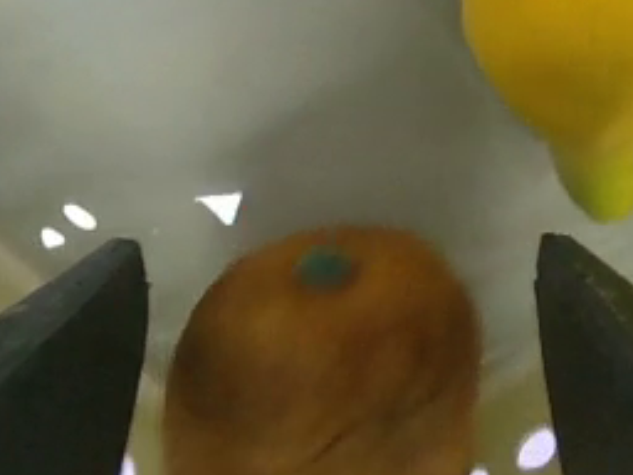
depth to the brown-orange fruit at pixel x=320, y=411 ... 151 millimeters
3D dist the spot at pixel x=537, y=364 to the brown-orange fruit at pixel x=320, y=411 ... 60 millimeters
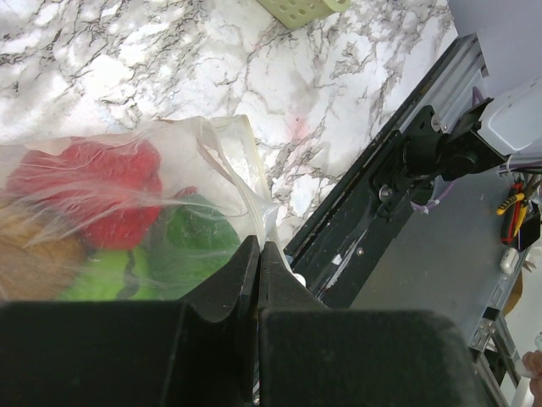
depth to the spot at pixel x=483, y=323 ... 753 millimeters
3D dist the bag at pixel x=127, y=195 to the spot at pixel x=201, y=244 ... 72 millimeters
